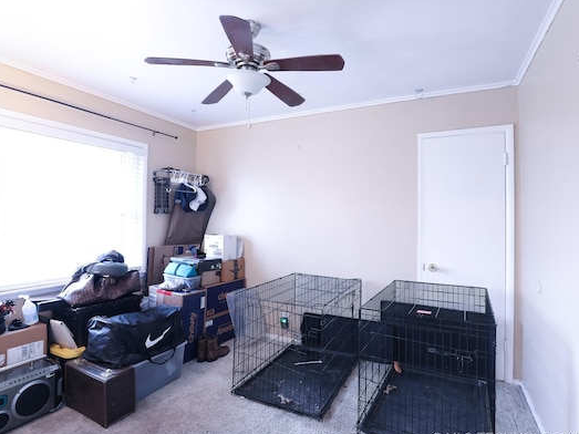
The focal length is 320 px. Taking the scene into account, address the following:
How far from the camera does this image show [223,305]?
3526 millimetres

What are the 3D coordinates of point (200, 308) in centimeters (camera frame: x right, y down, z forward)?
(-92, 94, 324)

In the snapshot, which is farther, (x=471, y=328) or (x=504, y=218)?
(x=504, y=218)

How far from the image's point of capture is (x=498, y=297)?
9.26ft

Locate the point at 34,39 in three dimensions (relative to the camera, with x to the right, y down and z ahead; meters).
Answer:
(-1.77, -1.23, 2.13)

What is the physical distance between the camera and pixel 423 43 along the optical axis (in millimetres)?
2233

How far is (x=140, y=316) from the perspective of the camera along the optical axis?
2564mm

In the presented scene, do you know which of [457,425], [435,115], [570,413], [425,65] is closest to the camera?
[570,413]

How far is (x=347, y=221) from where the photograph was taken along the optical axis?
135 inches

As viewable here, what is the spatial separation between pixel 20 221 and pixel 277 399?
2561 mm

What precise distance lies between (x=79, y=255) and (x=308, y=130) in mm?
2697

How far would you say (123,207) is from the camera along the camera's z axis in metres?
3.37

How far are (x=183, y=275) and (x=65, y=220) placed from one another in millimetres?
1194

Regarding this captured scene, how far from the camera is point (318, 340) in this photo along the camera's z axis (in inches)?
125

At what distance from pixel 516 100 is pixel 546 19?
97 cm

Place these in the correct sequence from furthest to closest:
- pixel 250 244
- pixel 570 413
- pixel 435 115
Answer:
pixel 250 244 > pixel 435 115 > pixel 570 413

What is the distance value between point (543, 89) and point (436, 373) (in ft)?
7.01

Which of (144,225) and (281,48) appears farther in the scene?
(144,225)

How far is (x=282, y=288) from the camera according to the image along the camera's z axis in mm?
3548

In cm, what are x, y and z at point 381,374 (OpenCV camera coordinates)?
(80, 139, 282)

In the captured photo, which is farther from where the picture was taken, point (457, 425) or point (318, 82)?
point (318, 82)

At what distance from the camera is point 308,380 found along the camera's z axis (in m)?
2.76

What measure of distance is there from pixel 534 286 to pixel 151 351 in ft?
9.66
